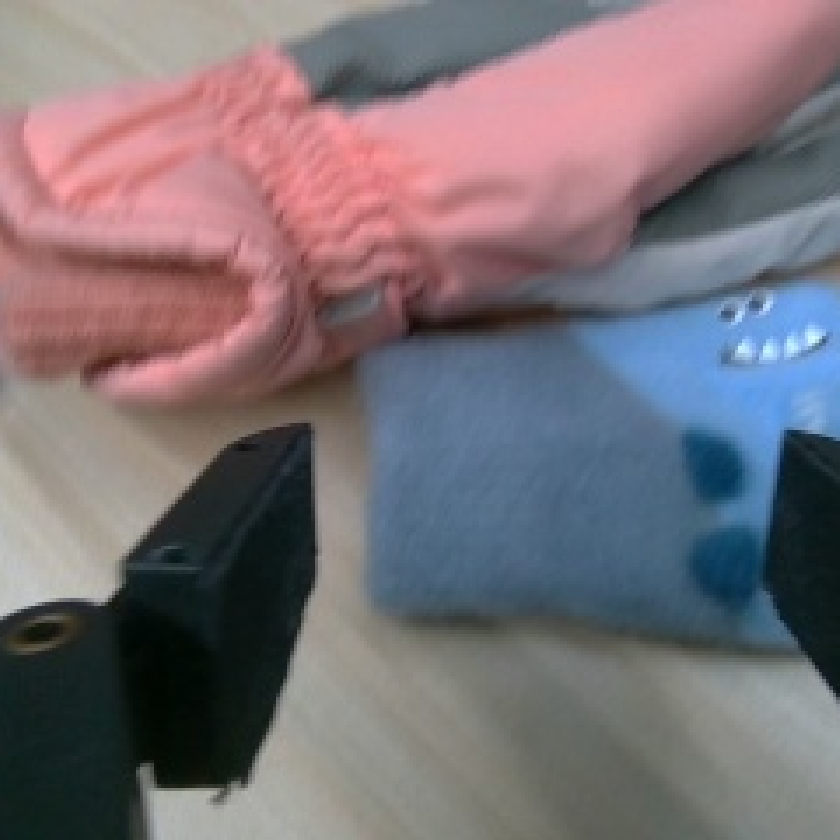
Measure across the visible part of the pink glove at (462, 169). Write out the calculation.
Physical span ≈ 13.4 cm
Endpoints: (99, 258), (820, 83)
Apparent span = √((820 − 99)² + (258 − 83)²) = 742 px
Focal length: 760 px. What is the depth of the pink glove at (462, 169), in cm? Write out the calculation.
Depth = focal length × physical span / apparent span = 760 × 13.4 / 742 = 13.7 cm
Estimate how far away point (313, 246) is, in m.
0.13
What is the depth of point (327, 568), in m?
0.14
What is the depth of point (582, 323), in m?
0.16
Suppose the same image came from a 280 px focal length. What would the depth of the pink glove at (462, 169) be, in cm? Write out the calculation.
Depth = focal length × physical span / apparent span = 280 × 13.4 / 742 = 5.1 cm
